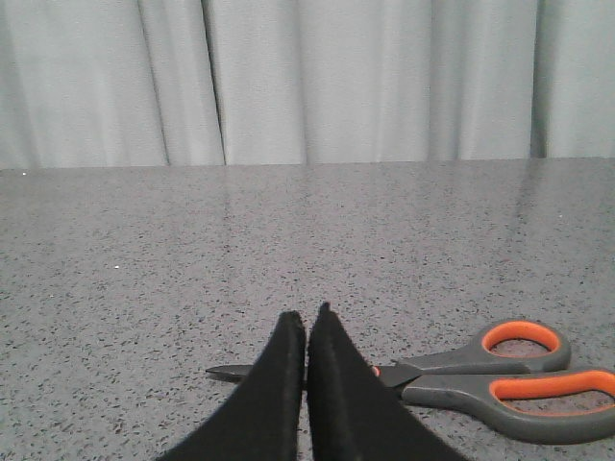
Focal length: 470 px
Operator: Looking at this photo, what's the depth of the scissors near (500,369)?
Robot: 23cm
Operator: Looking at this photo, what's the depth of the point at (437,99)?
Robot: 60cm
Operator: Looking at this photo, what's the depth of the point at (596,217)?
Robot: 43cm
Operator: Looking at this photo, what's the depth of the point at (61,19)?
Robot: 53cm
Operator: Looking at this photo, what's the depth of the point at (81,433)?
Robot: 21cm
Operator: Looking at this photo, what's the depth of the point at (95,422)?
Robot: 22cm
